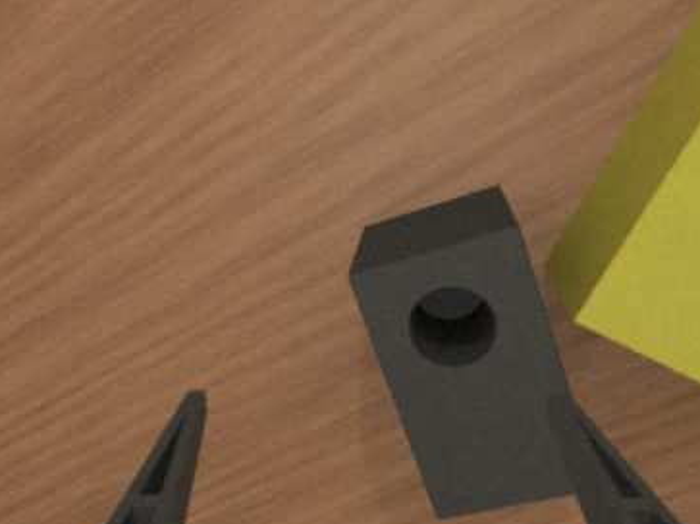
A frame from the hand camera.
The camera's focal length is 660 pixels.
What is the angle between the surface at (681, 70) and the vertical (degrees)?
0

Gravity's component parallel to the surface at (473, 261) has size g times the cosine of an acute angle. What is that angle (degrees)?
90

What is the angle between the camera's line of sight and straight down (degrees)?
20

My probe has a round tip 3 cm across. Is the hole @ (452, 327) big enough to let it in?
No

